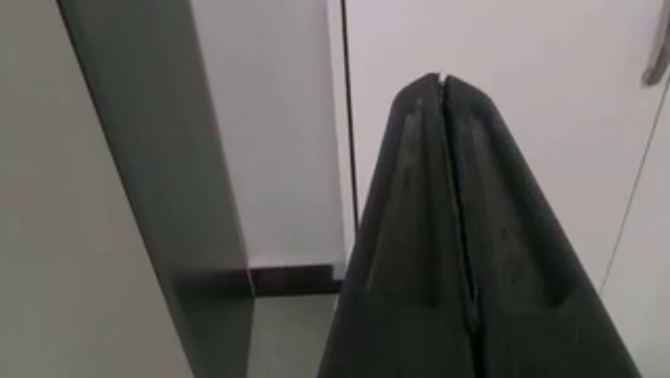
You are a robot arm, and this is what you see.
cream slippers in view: No.
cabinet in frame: Yes.
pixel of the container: Not in this picture.
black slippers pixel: No black slippers in view.
